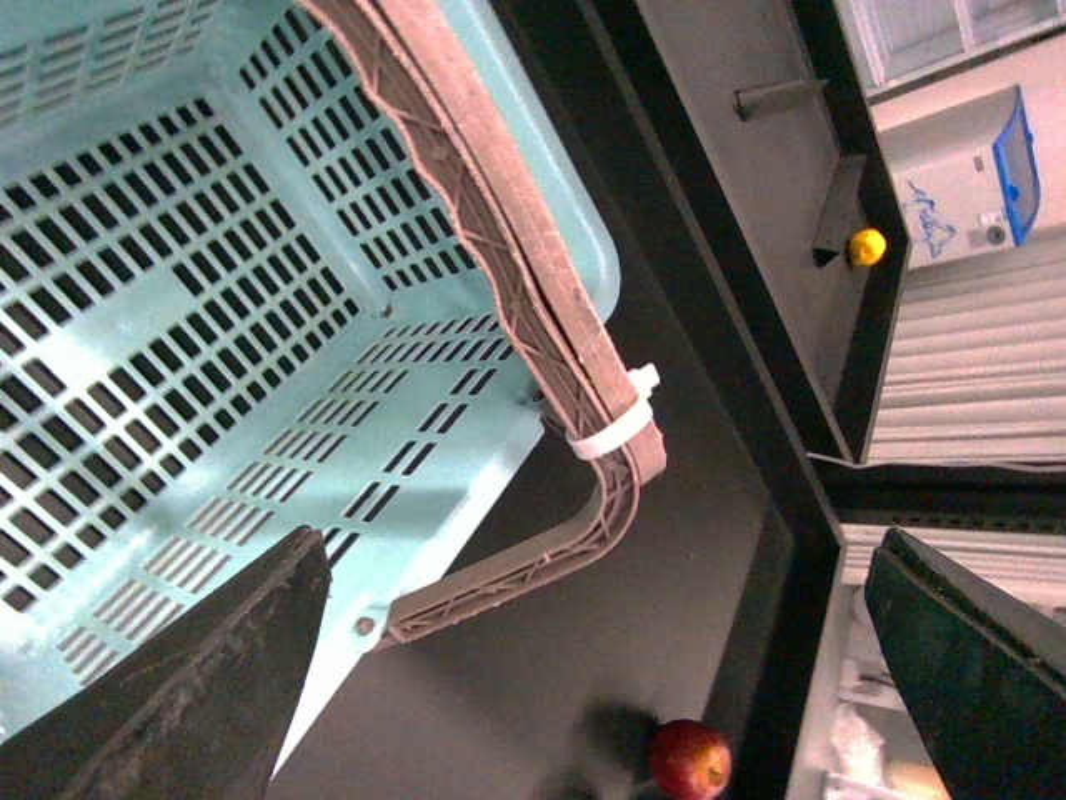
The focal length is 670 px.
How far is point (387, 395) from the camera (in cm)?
40.5
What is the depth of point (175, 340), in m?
0.397
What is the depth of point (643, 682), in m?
0.706
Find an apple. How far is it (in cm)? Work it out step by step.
Location: (690, 757)
Opposite edges: (648, 760), (732, 760)
Span in the image = 732 - 648 = 84 px
Real span ≈ 8.6 cm
Depth = focal length * real span / span in the image = 670 * 8.6 / 84 = 68.6 cm
